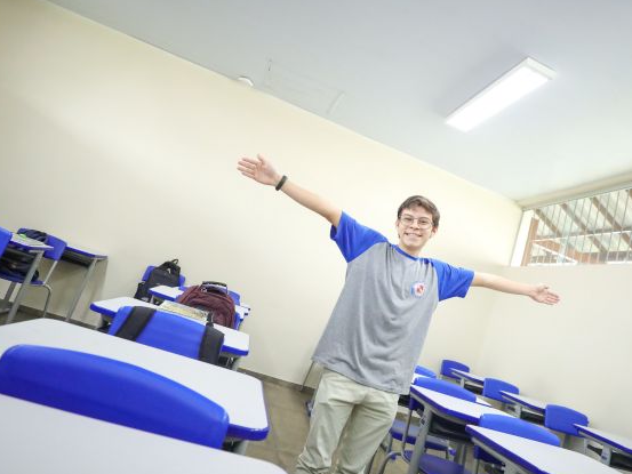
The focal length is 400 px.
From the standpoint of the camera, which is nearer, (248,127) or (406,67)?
(406,67)

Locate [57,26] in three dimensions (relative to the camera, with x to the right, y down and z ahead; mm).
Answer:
(-2953, -2431, 5012)

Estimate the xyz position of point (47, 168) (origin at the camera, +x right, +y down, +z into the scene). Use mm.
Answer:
(-2989, -770, 4885)

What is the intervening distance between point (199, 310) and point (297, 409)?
2127 mm

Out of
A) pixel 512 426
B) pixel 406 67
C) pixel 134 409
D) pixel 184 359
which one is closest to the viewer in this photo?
pixel 134 409

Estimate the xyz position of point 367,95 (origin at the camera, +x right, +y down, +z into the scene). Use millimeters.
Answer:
(589, -1574, 4464)

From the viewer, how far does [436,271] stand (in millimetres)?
1889

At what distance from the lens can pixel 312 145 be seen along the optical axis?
5.36 meters

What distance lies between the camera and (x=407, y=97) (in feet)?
14.0

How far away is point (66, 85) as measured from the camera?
497 cm

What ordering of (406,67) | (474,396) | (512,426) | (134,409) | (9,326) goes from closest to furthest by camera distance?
1. (134,409)
2. (9,326)
3. (512,426)
4. (474,396)
5. (406,67)

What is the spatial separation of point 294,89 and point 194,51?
122 cm

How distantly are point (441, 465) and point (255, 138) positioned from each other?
423 centimetres

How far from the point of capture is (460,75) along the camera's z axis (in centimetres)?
368

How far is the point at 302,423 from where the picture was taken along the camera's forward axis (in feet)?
12.1

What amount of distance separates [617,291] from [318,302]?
3.39 metres

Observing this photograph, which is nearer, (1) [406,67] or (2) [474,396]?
(2) [474,396]

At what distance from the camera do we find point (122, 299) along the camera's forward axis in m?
2.26

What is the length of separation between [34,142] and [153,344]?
14.3ft

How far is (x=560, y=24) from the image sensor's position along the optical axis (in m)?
2.76

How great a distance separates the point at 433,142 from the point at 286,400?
3.52m

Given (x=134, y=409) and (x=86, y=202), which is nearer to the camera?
(x=134, y=409)

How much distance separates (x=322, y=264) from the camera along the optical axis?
5292mm
